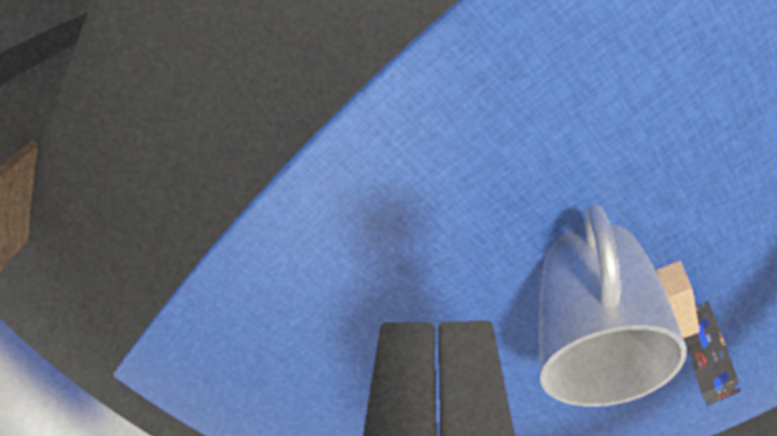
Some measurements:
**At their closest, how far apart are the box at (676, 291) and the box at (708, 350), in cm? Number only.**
0.7

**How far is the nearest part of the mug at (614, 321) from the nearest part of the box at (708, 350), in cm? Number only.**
6.8

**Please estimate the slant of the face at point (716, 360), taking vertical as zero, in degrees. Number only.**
0

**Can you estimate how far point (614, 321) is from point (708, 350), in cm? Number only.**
15.7

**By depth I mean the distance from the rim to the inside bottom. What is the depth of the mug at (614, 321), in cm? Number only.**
8.9

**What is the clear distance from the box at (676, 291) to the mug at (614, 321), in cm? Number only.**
1.3

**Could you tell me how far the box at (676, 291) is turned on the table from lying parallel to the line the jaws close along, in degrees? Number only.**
60

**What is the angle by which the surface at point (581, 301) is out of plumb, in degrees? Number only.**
2

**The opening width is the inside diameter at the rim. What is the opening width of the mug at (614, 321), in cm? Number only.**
8.2

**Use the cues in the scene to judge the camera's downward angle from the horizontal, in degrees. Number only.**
50

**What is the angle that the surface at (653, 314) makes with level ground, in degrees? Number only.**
89

